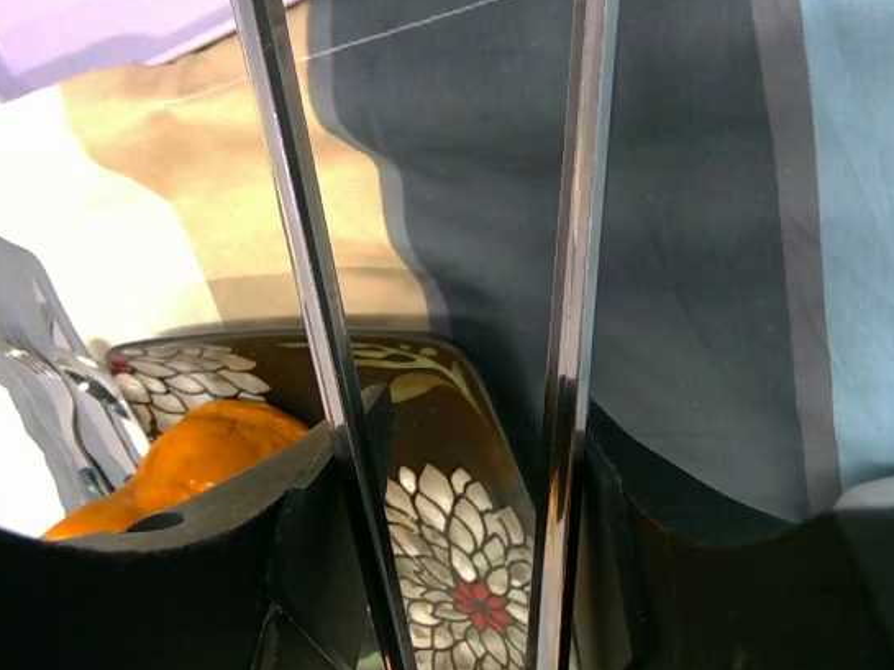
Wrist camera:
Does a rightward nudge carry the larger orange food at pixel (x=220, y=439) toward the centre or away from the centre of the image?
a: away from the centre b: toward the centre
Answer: b: toward the centre
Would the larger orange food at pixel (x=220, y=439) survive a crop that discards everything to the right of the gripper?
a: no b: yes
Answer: b: yes
